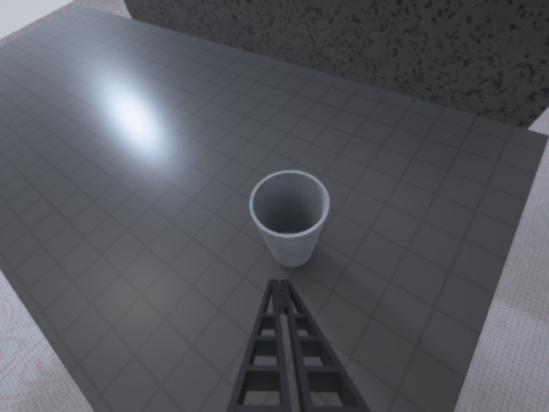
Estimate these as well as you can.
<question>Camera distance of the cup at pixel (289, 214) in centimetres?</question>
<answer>31.7 centimeters.</answer>
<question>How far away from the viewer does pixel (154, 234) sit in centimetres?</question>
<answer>The camera is 36.2 centimeters from pixel (154, 234).</answer>
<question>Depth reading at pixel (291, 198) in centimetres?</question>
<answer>About 29.3 centimeters.</answer>
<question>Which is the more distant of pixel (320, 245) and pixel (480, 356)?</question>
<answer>pixel (480, 356)</answer>
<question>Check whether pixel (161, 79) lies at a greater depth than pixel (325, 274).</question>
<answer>yes</answer>
